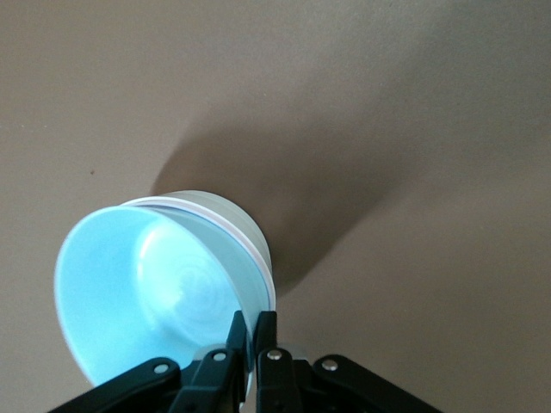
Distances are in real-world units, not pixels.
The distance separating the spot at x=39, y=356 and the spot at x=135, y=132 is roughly 232mm.
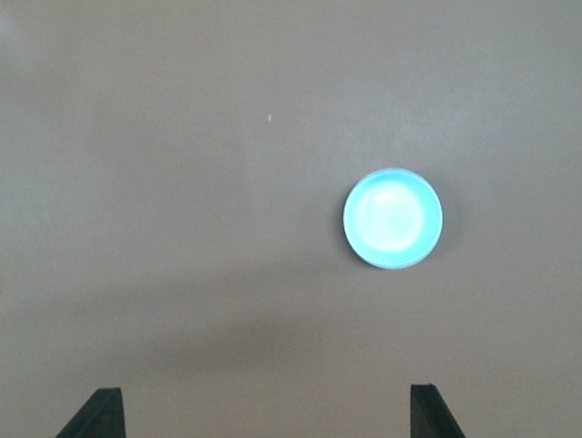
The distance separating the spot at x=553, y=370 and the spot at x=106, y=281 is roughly 612mm.
